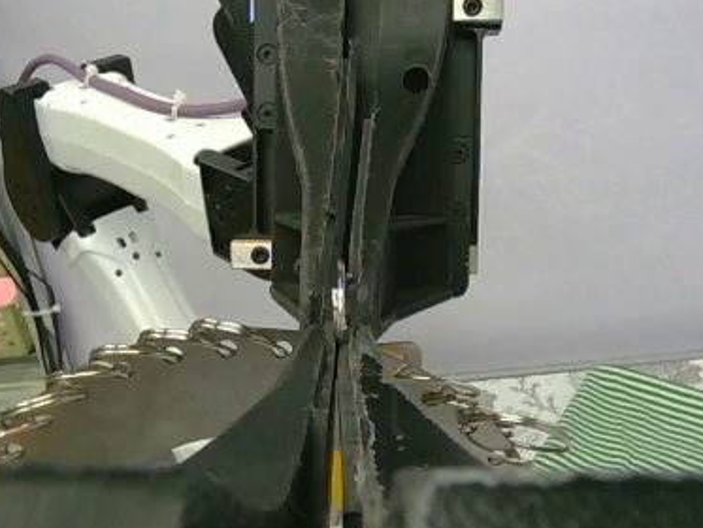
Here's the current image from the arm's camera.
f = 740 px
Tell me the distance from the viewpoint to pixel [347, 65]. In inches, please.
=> 8.0 inches.
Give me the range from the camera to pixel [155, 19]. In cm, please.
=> 70.5 centimetres.
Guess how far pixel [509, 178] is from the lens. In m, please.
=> 0.797 metres.
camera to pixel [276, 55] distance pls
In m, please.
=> 0.222 metres.
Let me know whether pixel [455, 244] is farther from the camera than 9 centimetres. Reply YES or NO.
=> YES.
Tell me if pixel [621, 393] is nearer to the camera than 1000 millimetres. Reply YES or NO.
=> YES.
